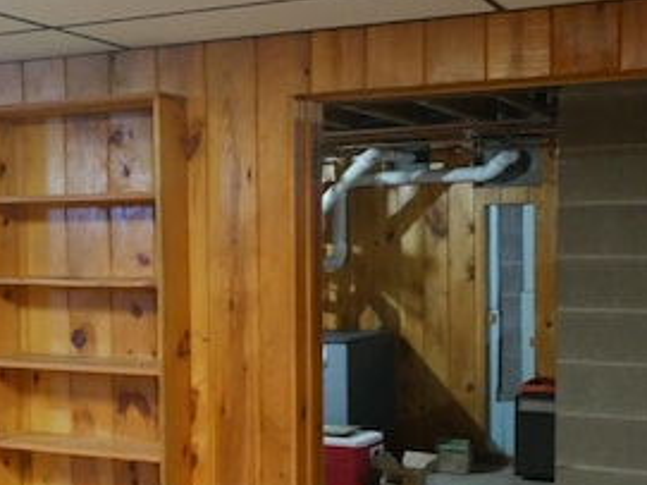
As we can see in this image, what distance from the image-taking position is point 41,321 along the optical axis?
3.63m

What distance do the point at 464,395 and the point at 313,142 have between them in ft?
15.4

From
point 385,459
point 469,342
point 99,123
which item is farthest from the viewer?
point 469,342

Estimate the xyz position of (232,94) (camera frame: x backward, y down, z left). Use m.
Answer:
(-3.25, -0.47, 0.29)

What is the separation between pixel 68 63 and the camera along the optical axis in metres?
3.46

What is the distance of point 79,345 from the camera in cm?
358

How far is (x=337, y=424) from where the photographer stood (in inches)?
271

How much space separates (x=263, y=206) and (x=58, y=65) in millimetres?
911

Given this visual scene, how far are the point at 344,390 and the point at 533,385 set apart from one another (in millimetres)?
1283

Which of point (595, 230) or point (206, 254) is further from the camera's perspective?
point (595, 230)

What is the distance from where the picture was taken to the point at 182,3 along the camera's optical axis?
2703mm

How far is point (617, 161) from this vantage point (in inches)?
162

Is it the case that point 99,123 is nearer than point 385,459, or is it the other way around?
point 99,123

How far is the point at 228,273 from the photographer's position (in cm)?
326

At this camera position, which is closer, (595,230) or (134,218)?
(134,218)

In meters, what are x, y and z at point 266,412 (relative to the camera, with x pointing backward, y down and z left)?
(-3.19, 0.54, 0.18)

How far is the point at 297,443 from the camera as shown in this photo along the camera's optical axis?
3.15 metres

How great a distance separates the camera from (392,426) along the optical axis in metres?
7.68

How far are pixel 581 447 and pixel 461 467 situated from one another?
306 centimetres

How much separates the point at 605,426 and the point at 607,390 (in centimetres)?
15

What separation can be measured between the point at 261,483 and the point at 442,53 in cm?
144

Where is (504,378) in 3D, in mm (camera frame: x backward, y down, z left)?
(-7550, 1017, -1343)

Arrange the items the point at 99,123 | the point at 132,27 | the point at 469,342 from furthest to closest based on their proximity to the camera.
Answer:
the point at 469,342 → the point at 99,123 → the point at 132,27
